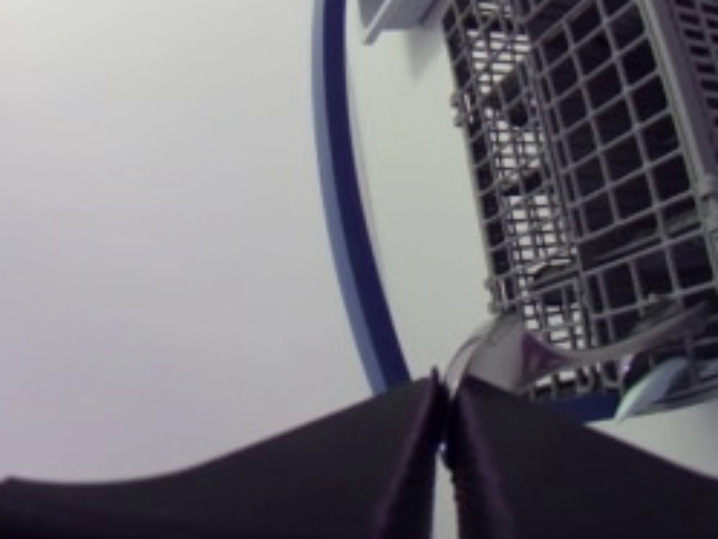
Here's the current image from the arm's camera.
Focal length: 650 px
Depth estimate for the basket at (x=661, y=128), please. No need to be exact. 20 centimetres.
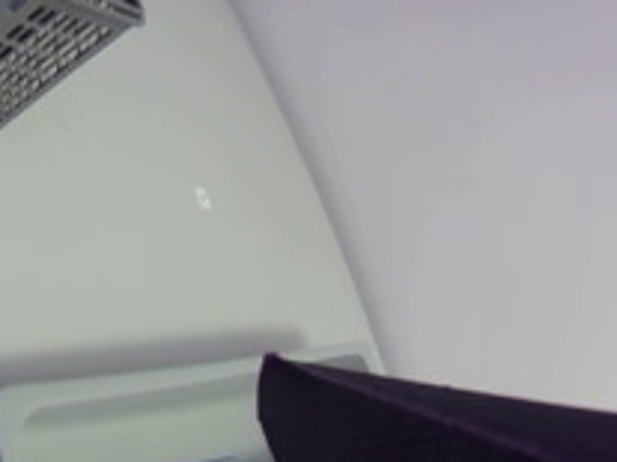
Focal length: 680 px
Depth estimate for pixel (x=371, y=242), please. No need to be exact. 77 centimetres.
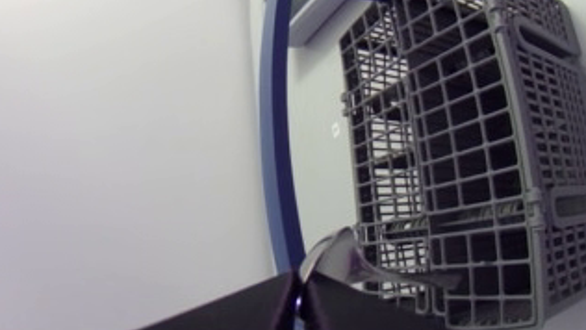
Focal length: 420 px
Depth estimate for pixel (x=50, y=49), please. No need to be exact. 70 centimetres.
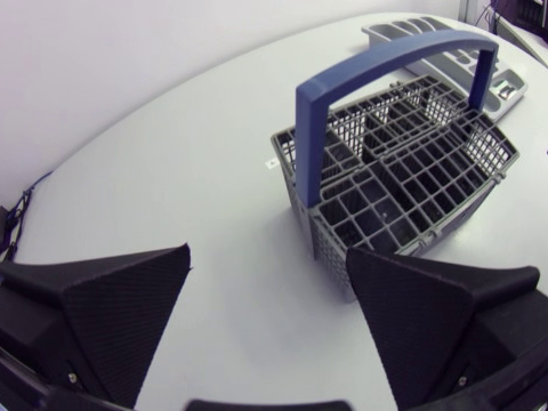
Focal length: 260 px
Depth estimate for pixel (x=103, y=233), please. No need to be exact. 36 centimetres.
